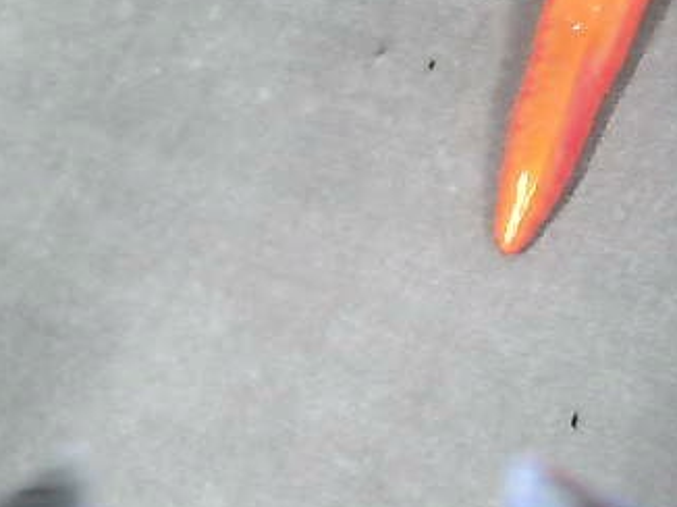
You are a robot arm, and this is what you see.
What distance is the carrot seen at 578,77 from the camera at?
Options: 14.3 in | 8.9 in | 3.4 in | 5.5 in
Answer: 14.3 in
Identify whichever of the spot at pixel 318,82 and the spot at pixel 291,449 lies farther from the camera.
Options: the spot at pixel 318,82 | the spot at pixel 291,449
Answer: the spot at pixel 318,82
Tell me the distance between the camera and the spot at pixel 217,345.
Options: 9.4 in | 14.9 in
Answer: 14.9 in
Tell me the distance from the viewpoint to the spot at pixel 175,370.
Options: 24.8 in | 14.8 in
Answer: 14.8 in
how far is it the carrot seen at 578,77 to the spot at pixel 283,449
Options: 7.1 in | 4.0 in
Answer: 7.1 in
